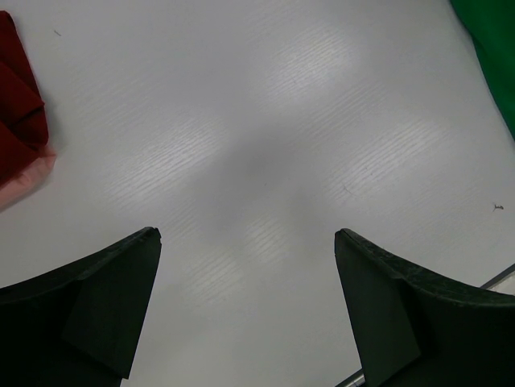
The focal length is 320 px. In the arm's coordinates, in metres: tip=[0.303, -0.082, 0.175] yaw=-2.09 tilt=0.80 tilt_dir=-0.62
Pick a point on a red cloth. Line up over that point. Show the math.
Red cloth: at (24, 132)
Where the gripper would land: (237, 199)
Gap right in the image ≈ -0.175 m
Gap up in the image ≈ 0.060 m
Image right, in the arm's axes = (cos(yaw), sin(yaw)) = (cos(-2.09), sin(-2.09)) = (-0.496, -0.868)
Image up, in the arm's axes = (-sin(yaw), cos(yaw)) = (0.868, -0.496)
Move = gap right × image right + gap up × image up = -0.175 × (-0.496, -0.868) + 0.060 × (0.868, -0.496) = (0.139, 0.122) m
New position = tip + move = (0.303, -0.082) + (0.139, 0.122) = (0.442, 0.040) m
Distance to move = √(0.139² + 0.122²) = 0.185 m
Lined up before moving (within 0.02 m)? 0.185 ≥ 0.02, so no
